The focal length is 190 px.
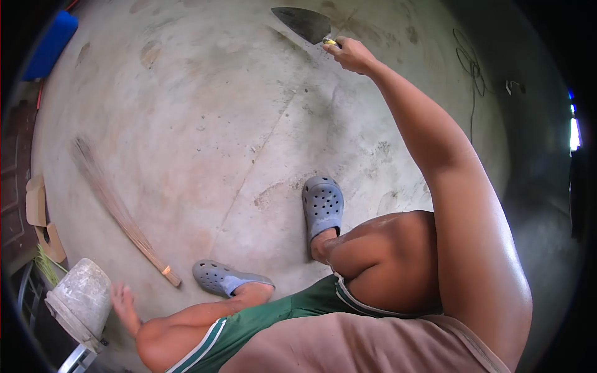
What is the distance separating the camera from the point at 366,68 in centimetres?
29.9

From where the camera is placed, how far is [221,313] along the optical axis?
0.353 metres

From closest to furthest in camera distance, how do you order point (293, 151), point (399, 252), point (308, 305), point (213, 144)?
point (399, 252)
point (308, 305)
point (213, 144)
point (293, 151)

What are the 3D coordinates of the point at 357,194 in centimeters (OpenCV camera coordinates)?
(22.4, 0.2, 62.1)

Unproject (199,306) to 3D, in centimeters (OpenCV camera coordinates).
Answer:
(-21.0, 25.7, 34.6)

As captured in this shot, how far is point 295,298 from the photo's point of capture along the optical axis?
16.84 inches

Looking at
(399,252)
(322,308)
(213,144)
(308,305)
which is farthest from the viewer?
(213,144)

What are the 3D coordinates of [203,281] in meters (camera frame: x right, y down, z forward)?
(-0.294, 0.293, 0.546)

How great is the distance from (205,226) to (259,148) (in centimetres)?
29.0

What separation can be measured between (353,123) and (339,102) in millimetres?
78

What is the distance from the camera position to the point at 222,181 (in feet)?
1.690

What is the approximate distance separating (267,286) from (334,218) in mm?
332

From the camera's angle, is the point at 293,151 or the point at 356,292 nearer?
the point at 356,292

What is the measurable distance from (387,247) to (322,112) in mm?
420

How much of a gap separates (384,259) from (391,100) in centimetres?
26.3

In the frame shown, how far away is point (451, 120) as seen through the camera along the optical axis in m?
0.183

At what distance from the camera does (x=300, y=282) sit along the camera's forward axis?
0.692 meters

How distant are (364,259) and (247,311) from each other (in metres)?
0.309

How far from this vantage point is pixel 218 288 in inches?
22.41

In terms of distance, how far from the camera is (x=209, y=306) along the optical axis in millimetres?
359

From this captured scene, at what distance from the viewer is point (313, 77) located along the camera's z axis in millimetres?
472

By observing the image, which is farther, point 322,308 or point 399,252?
point 322,308

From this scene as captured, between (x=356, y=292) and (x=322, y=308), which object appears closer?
(x=356, y=292)
